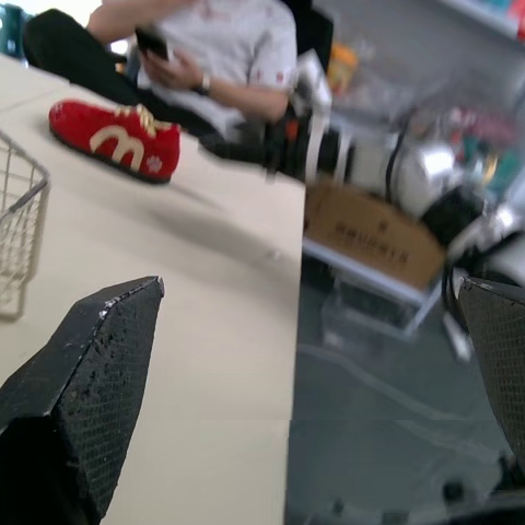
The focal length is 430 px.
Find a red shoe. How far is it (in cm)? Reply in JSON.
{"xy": [124, 137], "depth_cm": 46.8}
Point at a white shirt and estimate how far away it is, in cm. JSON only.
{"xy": [241, 41], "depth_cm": 120.0}
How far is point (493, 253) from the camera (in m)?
0.38
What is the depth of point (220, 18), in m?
1.16
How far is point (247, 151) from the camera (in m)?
0.44
